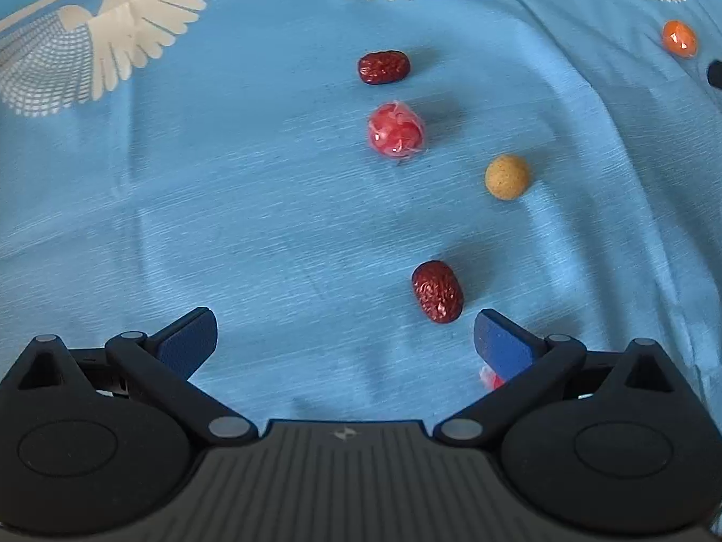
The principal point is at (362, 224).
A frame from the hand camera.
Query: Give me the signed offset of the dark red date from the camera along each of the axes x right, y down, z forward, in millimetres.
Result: [42, 36, 182]
